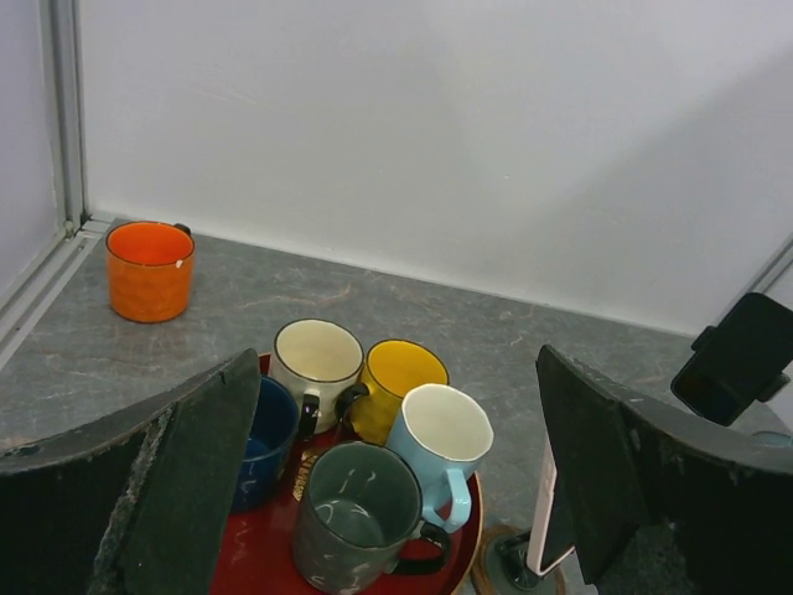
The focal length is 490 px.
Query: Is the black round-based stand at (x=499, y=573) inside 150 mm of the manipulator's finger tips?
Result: No.
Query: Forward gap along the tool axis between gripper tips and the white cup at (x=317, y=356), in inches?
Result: 7.9 in.
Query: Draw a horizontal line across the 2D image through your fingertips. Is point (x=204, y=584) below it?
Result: Yes.
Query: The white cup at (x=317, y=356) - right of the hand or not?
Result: No.
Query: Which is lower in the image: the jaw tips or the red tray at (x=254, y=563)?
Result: The red tray at (x=254, y=563).
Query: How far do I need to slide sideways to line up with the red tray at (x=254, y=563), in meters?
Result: Left by 0.116 m.
